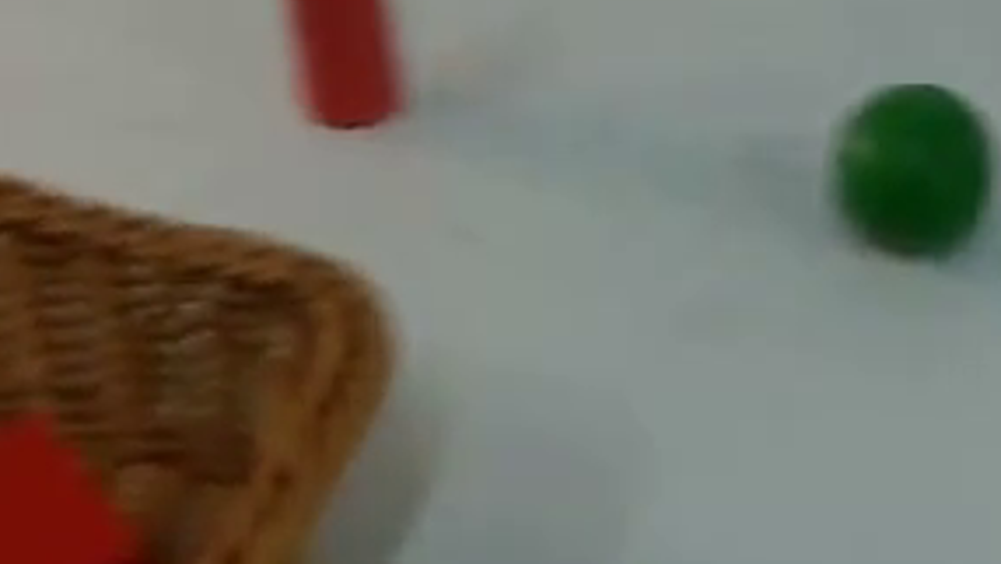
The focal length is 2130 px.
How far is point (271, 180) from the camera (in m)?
0.609
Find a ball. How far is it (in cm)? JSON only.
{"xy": [911, 145], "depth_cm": 56.0}
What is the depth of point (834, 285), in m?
0.577
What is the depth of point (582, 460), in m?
0.535
